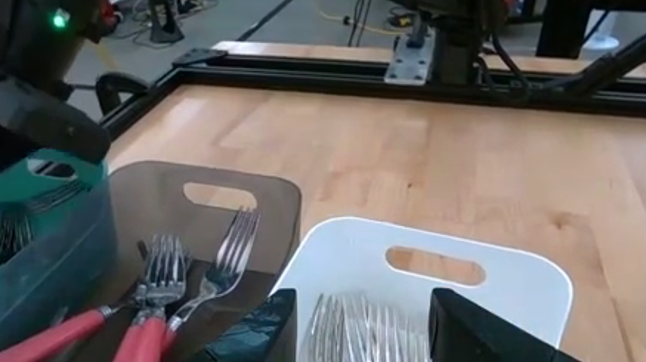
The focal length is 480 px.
- gripper pushed 120 millimetres where it points... still short of the dark bin at pixel (x=210, y=214)?
- yes
- lateral delta fingertips to the dark bin at pixel (x=210, y=214)
- left by 87 millimetres
